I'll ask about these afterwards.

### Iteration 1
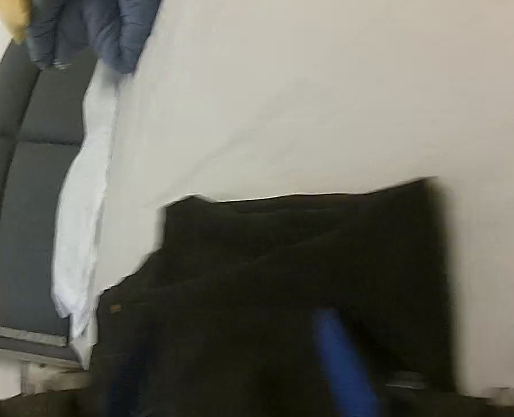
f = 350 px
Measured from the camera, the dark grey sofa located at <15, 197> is 139cm away.
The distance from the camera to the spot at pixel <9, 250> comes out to 132cm.
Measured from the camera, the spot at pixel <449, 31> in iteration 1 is 12cm away.
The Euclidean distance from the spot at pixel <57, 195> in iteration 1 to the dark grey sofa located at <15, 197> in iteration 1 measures 22cm.

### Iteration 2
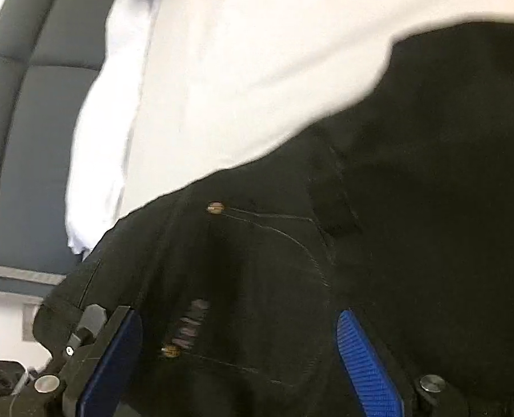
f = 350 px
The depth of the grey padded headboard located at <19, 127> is 120cm.
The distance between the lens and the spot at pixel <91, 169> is 95cm.

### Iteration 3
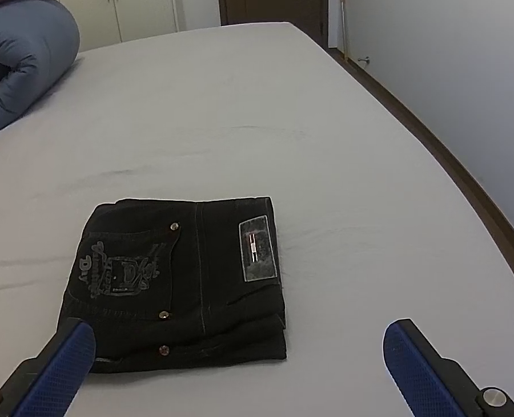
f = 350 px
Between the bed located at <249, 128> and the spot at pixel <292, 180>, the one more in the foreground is the spot at pixel <292, 180>.
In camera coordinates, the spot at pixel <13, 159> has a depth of 68cm.
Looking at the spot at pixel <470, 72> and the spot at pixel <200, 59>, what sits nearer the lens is the spot at pixel <200, 59>.

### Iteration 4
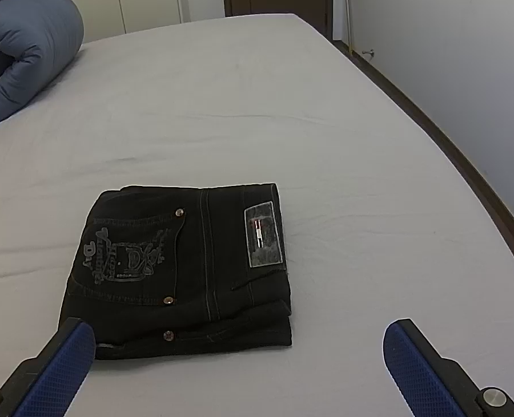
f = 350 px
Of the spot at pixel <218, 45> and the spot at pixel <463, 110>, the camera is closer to the spot at pixel <218, 45>.
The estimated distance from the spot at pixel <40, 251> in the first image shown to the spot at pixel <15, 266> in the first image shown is 14cm.
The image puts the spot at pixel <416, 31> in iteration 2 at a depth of 17cm.
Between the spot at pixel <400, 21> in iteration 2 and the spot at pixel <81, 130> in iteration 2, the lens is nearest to the spot at pixel <400, 21> in iteration 2.
